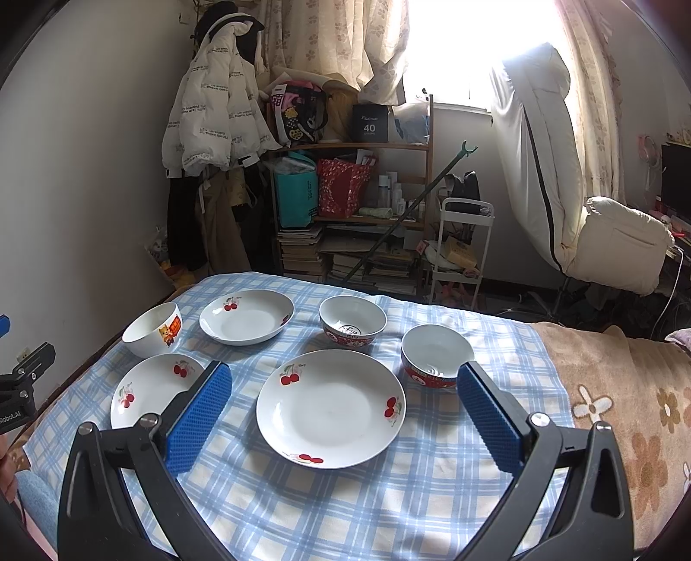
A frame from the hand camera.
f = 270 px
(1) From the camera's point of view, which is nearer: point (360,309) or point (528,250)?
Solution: point (360,309)
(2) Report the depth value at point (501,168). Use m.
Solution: 1.008
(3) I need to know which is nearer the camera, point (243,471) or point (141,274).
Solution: point (243,471)
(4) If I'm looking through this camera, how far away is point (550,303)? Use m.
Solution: 1.045
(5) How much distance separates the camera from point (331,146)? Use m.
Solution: 0.983
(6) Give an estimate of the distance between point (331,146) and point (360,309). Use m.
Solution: 0.797
